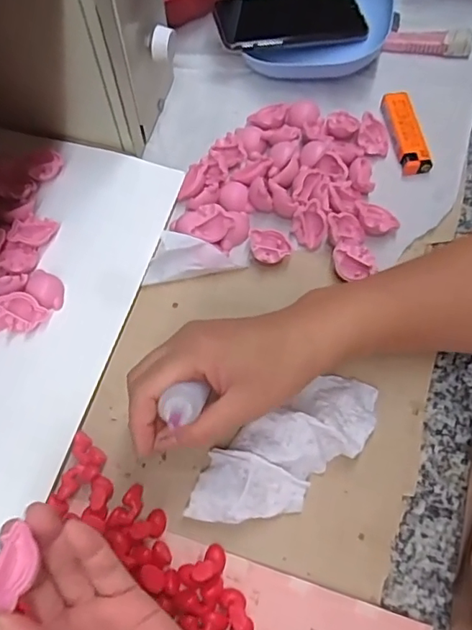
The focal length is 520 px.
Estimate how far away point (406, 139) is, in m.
0.438
